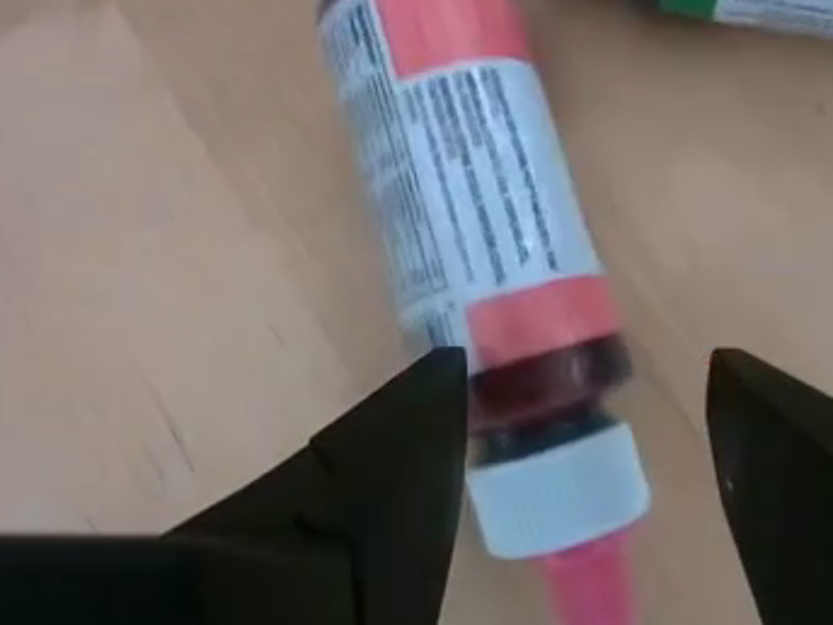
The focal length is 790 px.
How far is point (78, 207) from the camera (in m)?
0.17
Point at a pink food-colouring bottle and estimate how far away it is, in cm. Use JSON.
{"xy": [461, 216], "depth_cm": 12.2}
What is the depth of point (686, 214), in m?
0.15
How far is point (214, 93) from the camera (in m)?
0.17
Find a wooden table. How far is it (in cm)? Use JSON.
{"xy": [25, 195], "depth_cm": 16.6}
